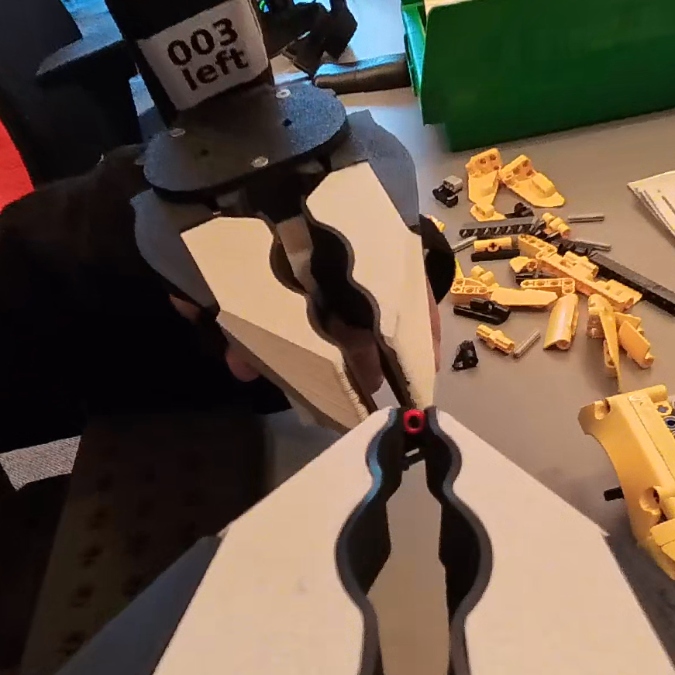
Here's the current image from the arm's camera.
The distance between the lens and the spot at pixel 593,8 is 0.47 meters.
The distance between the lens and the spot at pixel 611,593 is 0.07 meters.
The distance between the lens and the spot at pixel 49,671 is 0.24 meters.
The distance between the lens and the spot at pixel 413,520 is 0.28 meters.
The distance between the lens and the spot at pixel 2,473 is 0.41 meters.
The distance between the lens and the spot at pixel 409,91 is 0.66 meters.
